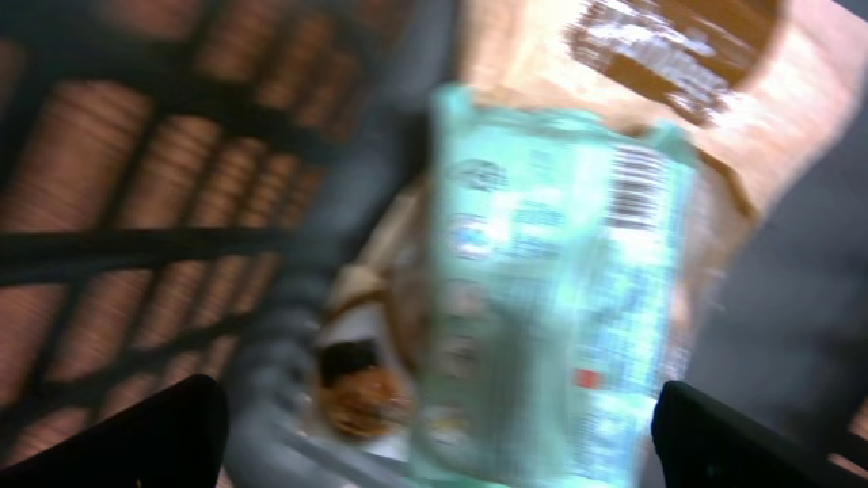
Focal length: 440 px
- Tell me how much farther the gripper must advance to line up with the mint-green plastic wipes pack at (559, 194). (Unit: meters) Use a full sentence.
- For the fingertips to be even with the mint-green plastic wipes pack at (559, 194), the arm must advance 0.046 m.
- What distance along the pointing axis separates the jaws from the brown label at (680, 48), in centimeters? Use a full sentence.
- Ignoring sideways offset, the brown label at (680, 48) is ahead of the fingertips along the tool axis by 10.3 cm.
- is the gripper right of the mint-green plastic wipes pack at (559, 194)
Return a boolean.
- false
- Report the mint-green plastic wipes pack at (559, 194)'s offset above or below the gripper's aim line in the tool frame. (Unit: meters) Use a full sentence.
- The up/down move of the end effector in its own frame that lines it up with the mint-green plastic wipes pack at (559, 194) is 0.031 m up.
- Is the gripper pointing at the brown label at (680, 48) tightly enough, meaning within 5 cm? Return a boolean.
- false
